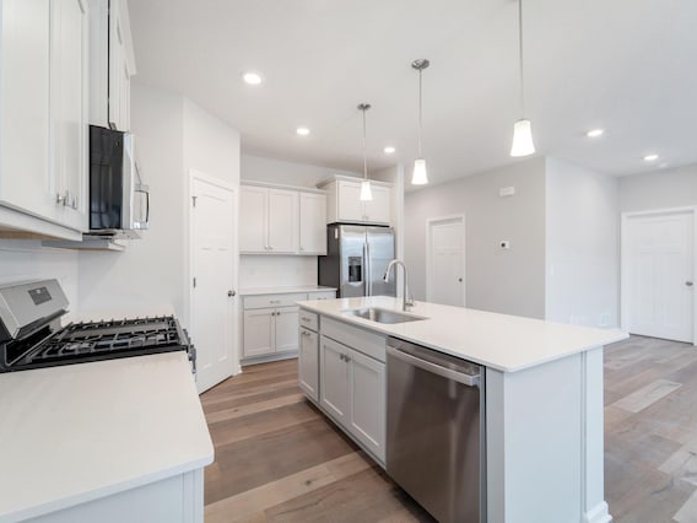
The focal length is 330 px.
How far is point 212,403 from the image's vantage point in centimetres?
291

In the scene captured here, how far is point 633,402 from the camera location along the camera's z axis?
117 inches

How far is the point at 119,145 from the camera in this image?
45.3 inches

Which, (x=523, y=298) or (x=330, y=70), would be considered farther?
(x=523, y=298)

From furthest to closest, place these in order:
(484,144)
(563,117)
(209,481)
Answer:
(484,144) → (563,117) → (209,481)

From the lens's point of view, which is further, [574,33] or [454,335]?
[574,33]

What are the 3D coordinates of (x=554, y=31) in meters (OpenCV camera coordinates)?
(1.29, -1.45, 2.09)

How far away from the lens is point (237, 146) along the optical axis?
142 inches

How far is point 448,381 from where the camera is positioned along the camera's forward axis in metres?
1.46

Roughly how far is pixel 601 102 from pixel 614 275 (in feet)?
12.4

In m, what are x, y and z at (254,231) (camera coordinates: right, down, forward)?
(-1.22, -0.39, 4.26)

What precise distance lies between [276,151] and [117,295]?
2.62m

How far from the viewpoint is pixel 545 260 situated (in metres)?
4.48

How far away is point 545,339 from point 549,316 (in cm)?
342

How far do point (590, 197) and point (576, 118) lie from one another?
7.86 ft

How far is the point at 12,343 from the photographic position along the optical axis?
3.94 feet

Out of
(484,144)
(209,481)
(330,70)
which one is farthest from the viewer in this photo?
(484,144)

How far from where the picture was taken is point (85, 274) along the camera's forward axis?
2525 mm

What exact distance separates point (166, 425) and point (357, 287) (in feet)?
12.5

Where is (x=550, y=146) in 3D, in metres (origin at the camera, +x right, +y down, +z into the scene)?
(2.55, -1.45, 4.19)

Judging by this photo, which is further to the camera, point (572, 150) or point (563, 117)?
point (572, 150)

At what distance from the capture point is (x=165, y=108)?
2.83 m

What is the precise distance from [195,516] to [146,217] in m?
1.37
